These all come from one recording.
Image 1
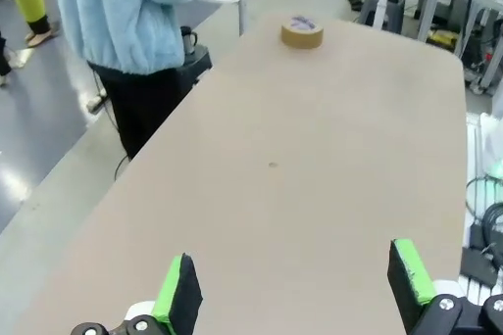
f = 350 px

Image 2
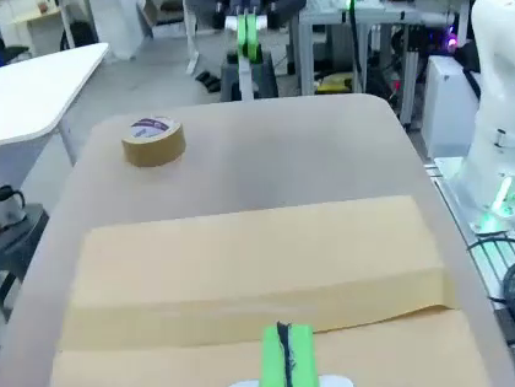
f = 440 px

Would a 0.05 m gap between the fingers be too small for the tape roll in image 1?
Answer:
yep
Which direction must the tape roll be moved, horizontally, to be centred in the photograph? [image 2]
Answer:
right
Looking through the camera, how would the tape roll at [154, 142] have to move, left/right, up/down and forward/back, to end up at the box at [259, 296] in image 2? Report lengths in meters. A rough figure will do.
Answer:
right: 0.17 / down: 0.20 / back: 0.31
